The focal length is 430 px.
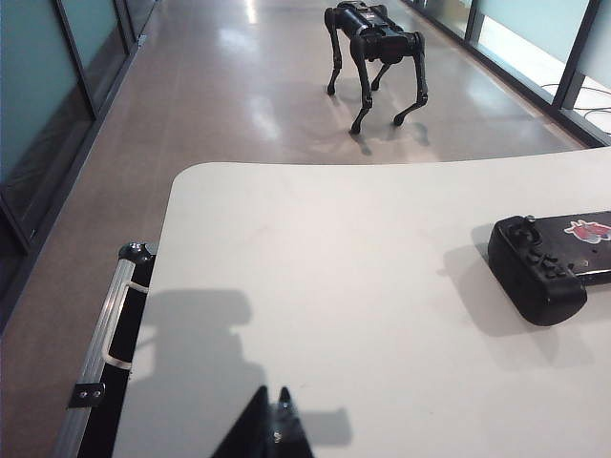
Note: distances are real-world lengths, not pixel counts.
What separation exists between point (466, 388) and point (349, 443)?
98mm

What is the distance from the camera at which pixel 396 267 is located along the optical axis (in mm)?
416

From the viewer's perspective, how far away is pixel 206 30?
323.9 cm

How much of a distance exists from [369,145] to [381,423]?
1772 millimetres

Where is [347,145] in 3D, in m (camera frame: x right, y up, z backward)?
(0.152, 0.387, -1.980)

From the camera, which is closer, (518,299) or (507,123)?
(518,299)

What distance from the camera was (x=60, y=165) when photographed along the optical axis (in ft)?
5.55

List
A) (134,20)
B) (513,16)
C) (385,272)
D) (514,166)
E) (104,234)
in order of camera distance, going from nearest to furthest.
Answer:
(385,272) → (514,166) → (104,234) → (513,16) → (134,20)

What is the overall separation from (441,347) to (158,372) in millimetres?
220

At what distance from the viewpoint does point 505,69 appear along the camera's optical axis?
2533mm

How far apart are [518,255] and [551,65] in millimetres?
2323

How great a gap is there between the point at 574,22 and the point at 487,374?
2.25 meters

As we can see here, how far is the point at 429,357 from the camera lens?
34.0 cm

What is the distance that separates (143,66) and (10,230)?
1.74 metres

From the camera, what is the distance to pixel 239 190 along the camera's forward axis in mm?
507

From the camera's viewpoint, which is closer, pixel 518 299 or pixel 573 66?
pixel 518 299

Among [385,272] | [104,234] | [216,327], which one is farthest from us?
[104,234]

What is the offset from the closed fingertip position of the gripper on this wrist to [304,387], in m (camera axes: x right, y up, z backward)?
(0.002, -0.078, -0.223)

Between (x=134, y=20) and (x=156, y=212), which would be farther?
(x=134, y=20)

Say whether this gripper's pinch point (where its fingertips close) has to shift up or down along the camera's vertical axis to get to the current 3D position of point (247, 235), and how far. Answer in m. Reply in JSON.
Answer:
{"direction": "up", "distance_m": 0.033}

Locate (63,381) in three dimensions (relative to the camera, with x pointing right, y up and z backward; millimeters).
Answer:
(-622, -376, -1081)

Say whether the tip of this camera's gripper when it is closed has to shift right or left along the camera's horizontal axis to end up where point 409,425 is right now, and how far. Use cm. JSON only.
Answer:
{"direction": "right", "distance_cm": 7.5}

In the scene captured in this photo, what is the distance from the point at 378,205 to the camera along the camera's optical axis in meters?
0.49

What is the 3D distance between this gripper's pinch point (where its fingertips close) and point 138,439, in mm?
240

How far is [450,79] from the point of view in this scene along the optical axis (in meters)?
2.56

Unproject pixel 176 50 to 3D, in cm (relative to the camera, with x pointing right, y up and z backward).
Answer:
(-92.0, 120.5, -291.3)

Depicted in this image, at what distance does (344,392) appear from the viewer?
1.038ft
